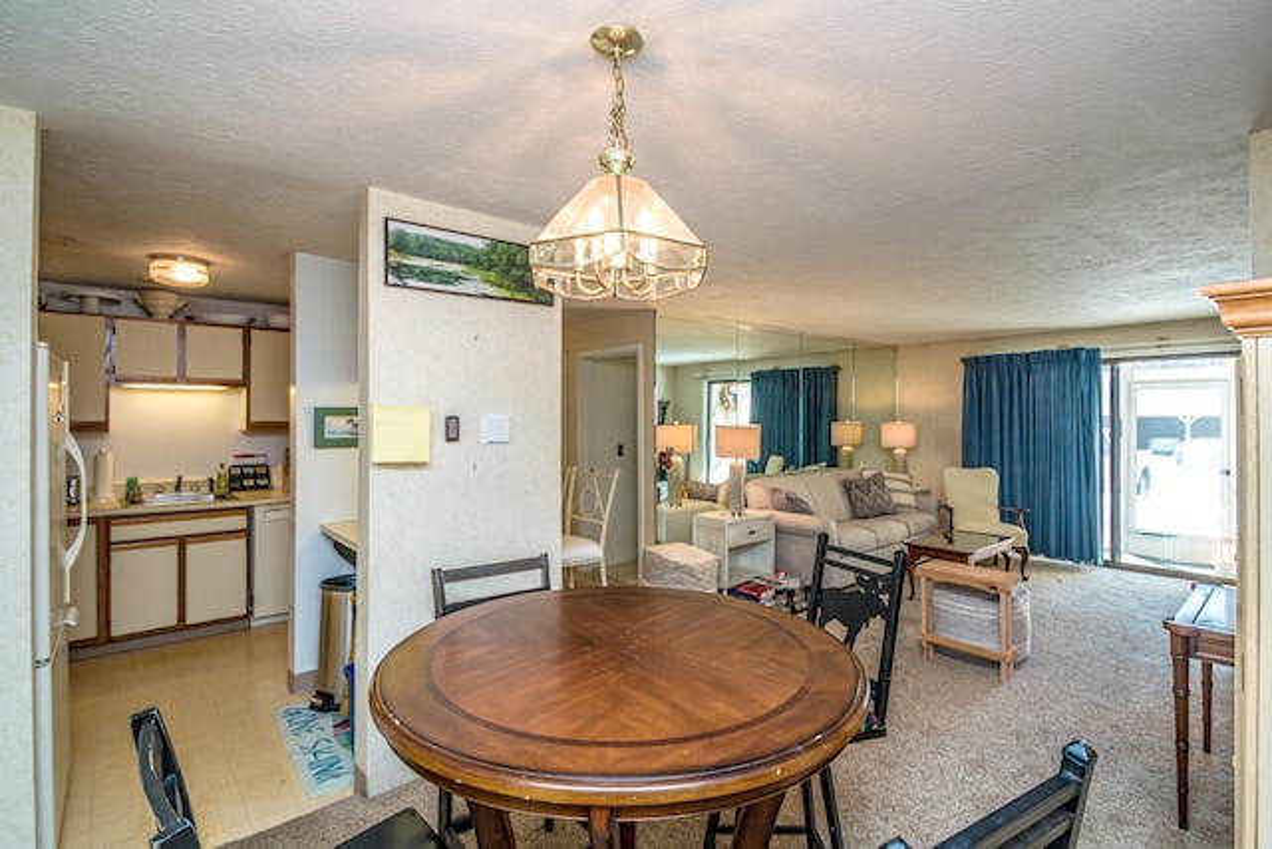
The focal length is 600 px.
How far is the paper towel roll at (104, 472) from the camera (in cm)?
381.6
